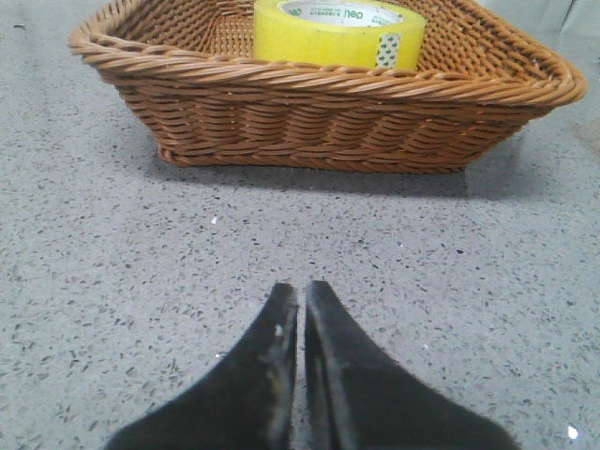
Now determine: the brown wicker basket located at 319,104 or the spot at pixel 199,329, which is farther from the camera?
The brown wicker basket located at 319,104.
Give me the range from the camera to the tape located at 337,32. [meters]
About 0.254 m.
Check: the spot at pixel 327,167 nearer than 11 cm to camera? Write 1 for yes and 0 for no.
0
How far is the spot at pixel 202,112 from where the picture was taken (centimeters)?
I'd estimate 21.4 cm.
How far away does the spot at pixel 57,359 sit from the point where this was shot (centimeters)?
Depth: 14.9 cm.
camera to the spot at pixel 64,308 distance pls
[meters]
The spot at pixel 64,308 sits about 0.166 m away.
